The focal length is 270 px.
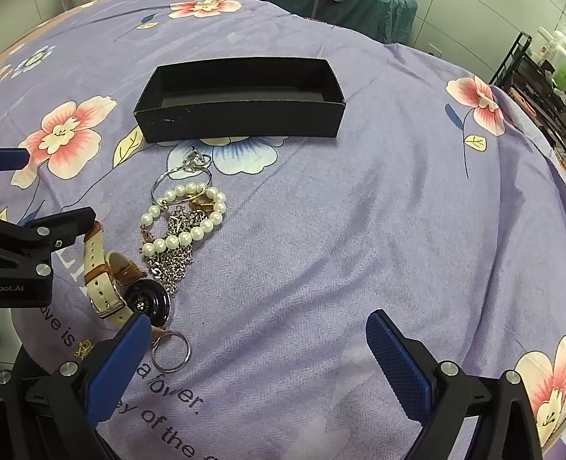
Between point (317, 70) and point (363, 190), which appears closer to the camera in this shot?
point (363, 190)

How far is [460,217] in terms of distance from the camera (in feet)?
0.693

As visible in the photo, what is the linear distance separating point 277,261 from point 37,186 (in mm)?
261

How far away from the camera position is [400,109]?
11.17 inches

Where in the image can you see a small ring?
[170,352]

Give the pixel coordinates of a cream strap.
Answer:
(119, 285)

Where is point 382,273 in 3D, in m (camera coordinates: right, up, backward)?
(0.072, -0.031, -0.181)

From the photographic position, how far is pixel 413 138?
0.258 meters

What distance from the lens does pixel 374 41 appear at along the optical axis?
1.300 feet

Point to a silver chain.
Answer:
(171, 259)

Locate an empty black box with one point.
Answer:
[240,99]

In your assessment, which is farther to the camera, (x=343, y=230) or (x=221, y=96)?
(x=221, y=96)

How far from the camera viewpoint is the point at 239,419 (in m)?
0.129

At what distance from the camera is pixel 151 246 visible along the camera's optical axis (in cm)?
16.9

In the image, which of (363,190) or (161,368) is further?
(363,190)

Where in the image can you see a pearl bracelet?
[184,216]

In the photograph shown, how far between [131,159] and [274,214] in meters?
0.151

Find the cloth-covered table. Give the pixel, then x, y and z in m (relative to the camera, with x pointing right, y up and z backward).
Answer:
(388,216), at (0.086, 0.011, -0.205)

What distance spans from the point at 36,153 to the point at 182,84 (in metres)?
0.200

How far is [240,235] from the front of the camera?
0.629ft

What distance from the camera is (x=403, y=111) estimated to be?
11.11 inches

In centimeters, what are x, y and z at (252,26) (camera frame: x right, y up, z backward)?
(-4.5, 37.1, -38.0)

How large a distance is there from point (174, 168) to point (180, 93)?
12.5 centimetres
